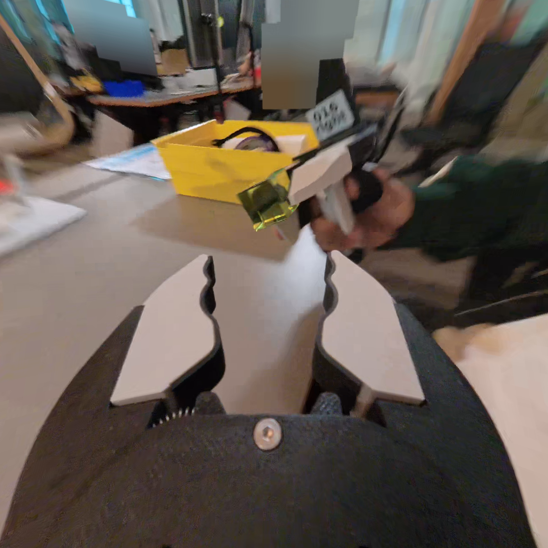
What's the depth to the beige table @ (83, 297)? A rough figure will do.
About 0.28 metres.

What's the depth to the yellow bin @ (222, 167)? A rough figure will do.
About 0.41 metres.

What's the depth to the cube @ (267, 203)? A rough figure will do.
About 0.14 metres.

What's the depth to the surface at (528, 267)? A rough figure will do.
About 0.28 metres.

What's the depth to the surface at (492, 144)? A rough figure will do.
About 3.04 metres.

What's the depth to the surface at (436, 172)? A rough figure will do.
About 2.13 metres.

